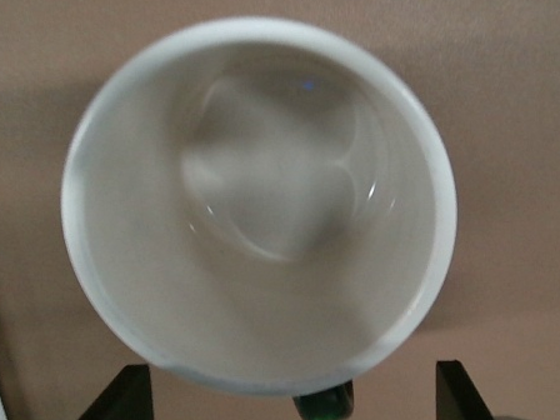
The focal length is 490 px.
<question>Report the depth value at the white mug at 260,204. Round it. Reply in plain English.</question>
<answer>It's roughly 0.20 m from the lens.</answer>
<question>Quick one: depth of the surface at 29,8? Round it. Reply in plain English.</question>
<answer>The camera is 0.19 m from the surface at 29,8.</answer>
<question>Which one is farther, camera-wise: the surface at 294,91 or the surface at 408,126? Reply in plain English.</question>
<answer>The surface at 294,91.</answer>
